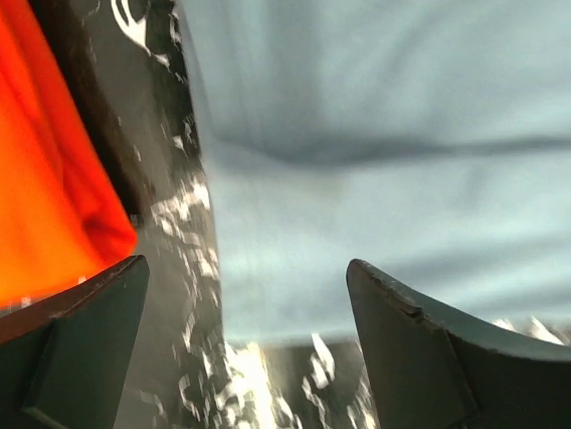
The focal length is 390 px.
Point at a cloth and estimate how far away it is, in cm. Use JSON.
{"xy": [27, 220], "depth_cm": 16.6}
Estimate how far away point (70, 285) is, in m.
0.186
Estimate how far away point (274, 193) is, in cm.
20.5
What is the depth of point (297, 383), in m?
0.269
